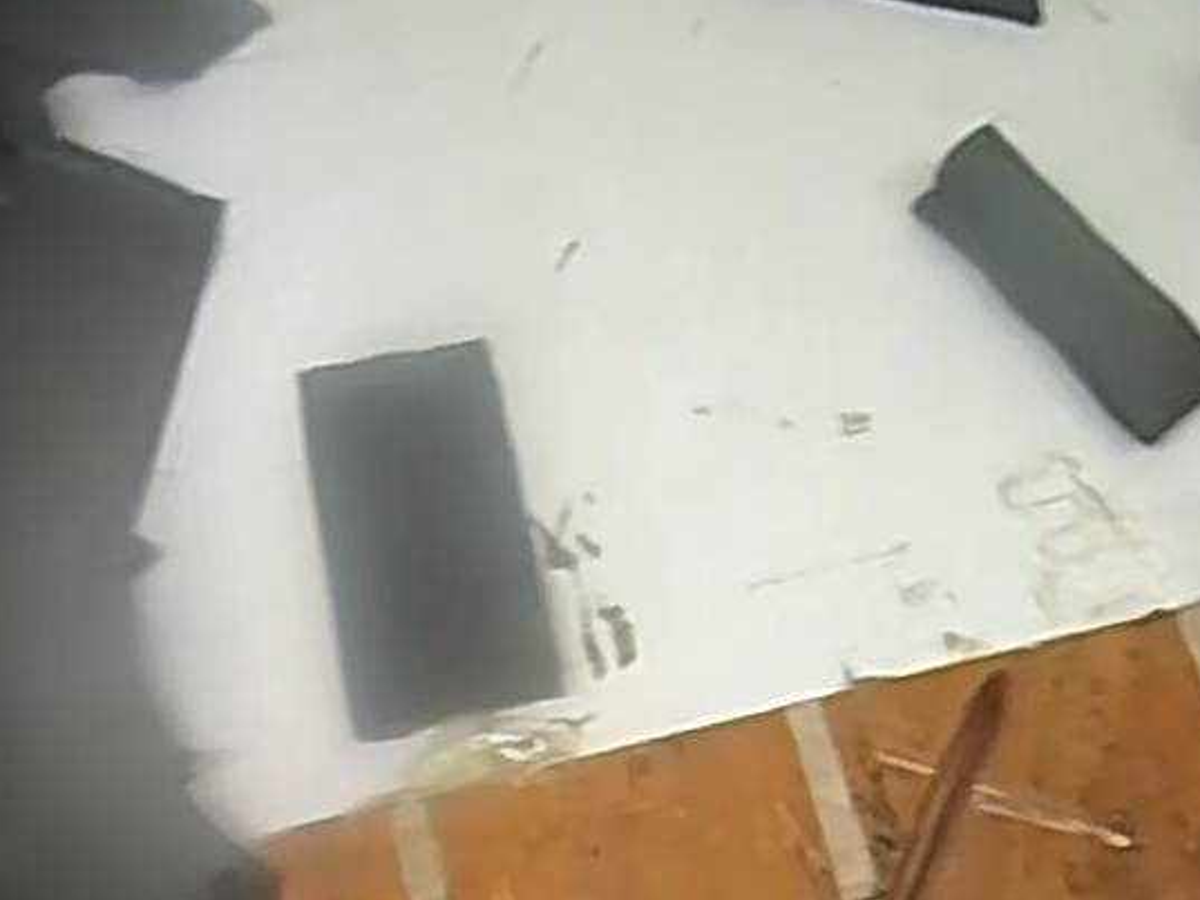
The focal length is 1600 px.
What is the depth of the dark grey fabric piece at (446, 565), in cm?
43.6
